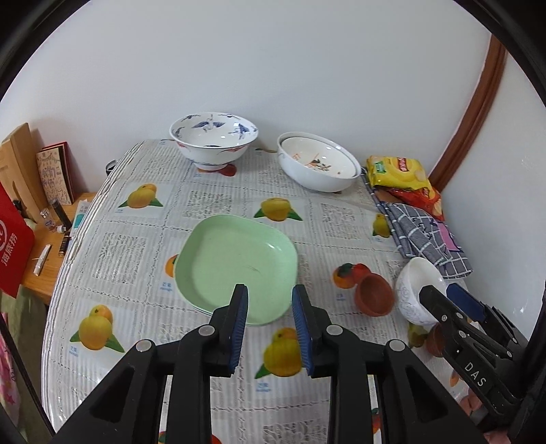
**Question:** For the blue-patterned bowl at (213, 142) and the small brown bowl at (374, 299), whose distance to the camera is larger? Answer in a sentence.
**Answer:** The blue-patterned bowl is the farther one.

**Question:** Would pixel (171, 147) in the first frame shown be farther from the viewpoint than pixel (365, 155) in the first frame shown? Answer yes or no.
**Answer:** no

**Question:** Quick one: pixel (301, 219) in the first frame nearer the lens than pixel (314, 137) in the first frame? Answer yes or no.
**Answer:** yes

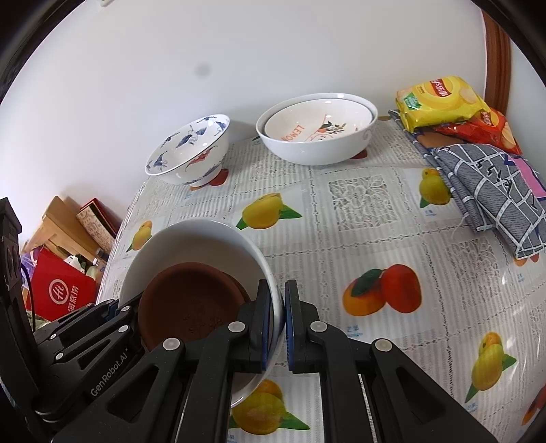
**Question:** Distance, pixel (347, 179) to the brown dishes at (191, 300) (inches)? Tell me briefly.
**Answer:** Estimated: 9.6 inches.

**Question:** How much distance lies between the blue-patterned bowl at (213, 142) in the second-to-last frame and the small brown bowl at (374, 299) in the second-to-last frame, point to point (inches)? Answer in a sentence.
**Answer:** I'd say 17.9 inches.

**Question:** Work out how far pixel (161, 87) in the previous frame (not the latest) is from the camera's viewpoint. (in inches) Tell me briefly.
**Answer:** Roughly 13.9 inches from the viewpoint.

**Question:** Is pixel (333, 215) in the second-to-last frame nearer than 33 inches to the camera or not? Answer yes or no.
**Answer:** yes

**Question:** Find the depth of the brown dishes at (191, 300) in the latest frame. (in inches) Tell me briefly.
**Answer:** Roughly 4.7 inches.

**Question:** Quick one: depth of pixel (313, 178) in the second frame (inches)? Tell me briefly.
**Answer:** 11.2 inches from the camera.

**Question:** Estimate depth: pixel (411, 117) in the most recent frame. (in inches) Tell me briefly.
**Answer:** 10.5 inches or so.

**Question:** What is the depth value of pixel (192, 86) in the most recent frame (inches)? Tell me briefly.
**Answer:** Somewhere near 13.0 inches.

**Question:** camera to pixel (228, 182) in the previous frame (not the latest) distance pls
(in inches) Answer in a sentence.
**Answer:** That's 15.5 inches.

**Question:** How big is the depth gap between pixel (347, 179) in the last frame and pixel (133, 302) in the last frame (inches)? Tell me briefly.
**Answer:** About 6.3 inches.

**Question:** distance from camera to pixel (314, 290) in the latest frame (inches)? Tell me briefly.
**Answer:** About 8.1 inches from the camera.

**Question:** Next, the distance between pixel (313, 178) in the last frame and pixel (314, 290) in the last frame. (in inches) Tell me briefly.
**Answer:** Roughly 6.2 inches in a straight line.

